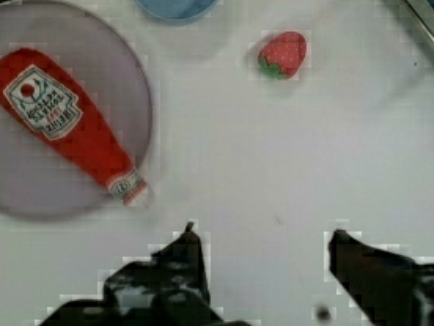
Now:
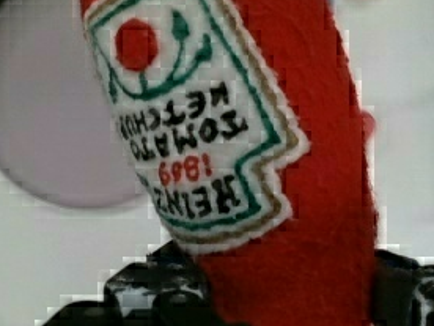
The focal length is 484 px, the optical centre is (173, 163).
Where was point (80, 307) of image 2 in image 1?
on the gripper
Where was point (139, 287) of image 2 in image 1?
on the gripper
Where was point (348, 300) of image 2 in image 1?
moved
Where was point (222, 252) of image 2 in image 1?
moved
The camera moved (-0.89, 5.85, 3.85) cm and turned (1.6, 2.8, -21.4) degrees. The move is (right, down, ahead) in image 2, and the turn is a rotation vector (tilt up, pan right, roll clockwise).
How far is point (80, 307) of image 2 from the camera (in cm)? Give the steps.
Match in image 1: it moves with the camera, so can't triangulate
Depth ~ 10.6 cm
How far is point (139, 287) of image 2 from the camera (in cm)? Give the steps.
Match in image 1: it moves with the camera, so can't triangulate
Depth ~ 11.9 cm
